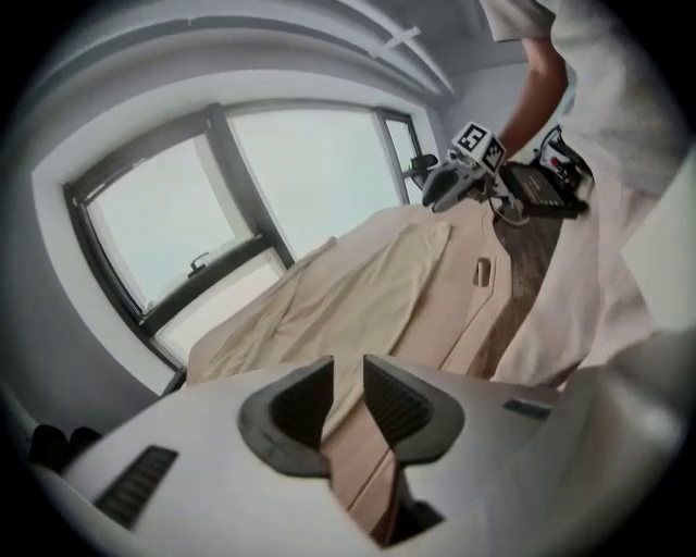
viewer distance to the spot at (447,243):
0.458 m
proximity winner the spot at (337,218) vs the spot at (460,264):
the spot at (460,264)
proximity winner the spot at (361,401) vs the spot at (326,186):
the spot at (361,401)
nearer to lens (the spot at (282,353) / the spot at (226,255)):
the spot at (282,353)
spatial distance the spot at (337,218) to the spot at (282,353):
1.209 m
est. distance the spot at (447,243) to the spot at (460,264):
0.128 m
